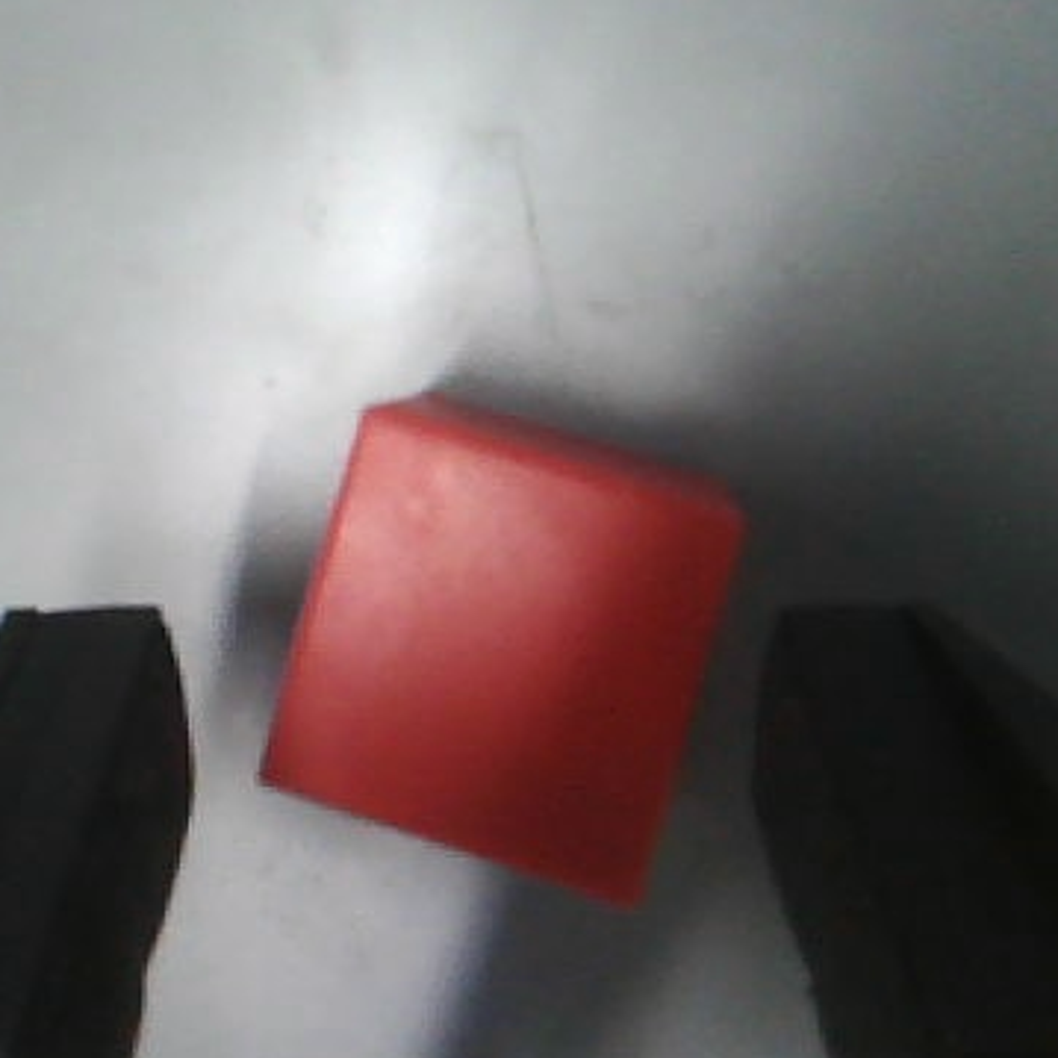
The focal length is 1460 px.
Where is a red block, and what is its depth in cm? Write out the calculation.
Location: (520, 582)
Endpoints: (314, 585), (695, 700)
Size in pixels = sqrt((695 - 314)^2 + (700 - 585)^2) = 398 px
Real size ≈ 3.4 cm
Depth = focal length * real size / size in pixels = 1460 * 3.4 / 398 = 12.5 cm
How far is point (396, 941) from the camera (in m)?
0.165
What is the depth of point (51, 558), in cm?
17.0
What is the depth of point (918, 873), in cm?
8.2
